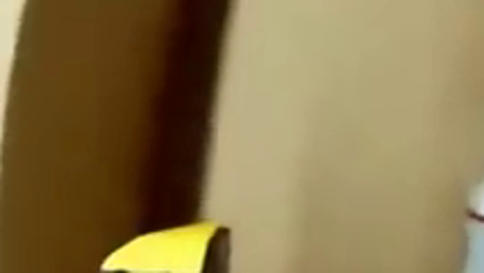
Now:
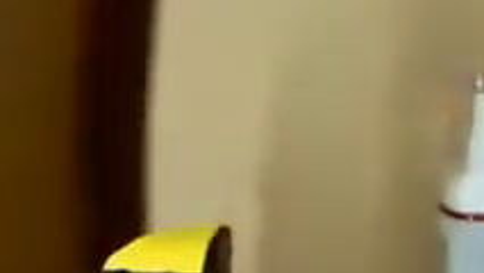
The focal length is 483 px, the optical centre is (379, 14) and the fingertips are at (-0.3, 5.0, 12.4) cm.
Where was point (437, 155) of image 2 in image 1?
[466, 165]
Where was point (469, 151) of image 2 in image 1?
out of view
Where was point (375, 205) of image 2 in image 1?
[408, 207]
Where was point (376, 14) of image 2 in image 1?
[422, 38]
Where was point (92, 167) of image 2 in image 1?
[155, 158]
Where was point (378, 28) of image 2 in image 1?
[423, 50]
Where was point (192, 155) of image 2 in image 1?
[248, 154]
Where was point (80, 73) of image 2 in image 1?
[157, 74]
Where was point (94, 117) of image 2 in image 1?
[163, 114]
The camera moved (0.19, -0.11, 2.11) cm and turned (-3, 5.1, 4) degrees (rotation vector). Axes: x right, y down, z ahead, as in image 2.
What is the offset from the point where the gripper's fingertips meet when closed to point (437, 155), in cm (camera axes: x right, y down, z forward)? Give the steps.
In image 1: (466, 165)
Lens distortion: too large to triangulate
Estimated depth ~ 15.4 cm
Right of the camera ~ 1.9 cm
Down from the camera ~ 4.7 cm
From the fingertips = (right, down, depth) - fingertips = (1.9, 4.7, 15.4) - (-0.3, 5.0, 12.4) = (2.2, -0.3, 3.0) cm
Is that point where the fingertips would close? no
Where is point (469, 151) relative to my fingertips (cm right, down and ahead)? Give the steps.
In image 1: out of view, so can't triangulate
Estimated depth ~ 13.0 cm
Right of the camera = (x - centre x) * depth / focal length = (469 - 379) * 13.0 / 483 = 2.4 cm
Down from the camera = (y - centre y) * depth / focal length = (151 - 14) * 13.0 / 483 = 3.7 cm
From the fingertips = (right, down, depth) - fingertips = (2.4, 3.7, 13.0) - (-0.3, 5.0, 12.4) = (2.7, -1.3, 0.6) cm
Is that point where the fingertips would close? maybe
